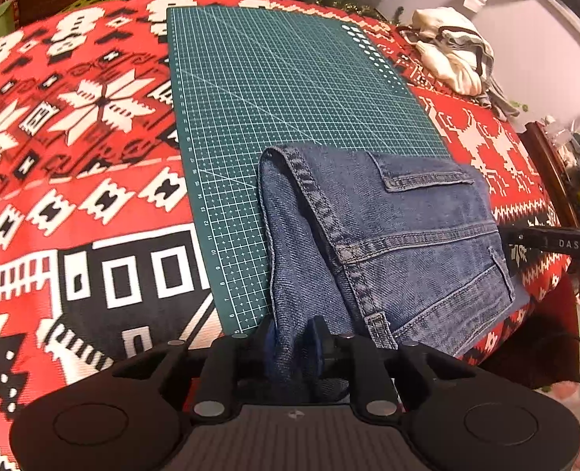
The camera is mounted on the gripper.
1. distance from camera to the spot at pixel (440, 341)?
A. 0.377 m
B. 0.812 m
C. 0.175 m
C
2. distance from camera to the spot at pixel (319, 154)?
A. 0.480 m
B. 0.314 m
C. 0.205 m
C
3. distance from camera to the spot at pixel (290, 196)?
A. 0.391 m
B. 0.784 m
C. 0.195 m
C
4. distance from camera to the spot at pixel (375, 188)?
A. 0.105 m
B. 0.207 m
B
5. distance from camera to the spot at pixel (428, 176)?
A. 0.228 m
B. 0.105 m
A
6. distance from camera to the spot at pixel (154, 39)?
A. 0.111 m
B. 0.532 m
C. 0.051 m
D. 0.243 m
D
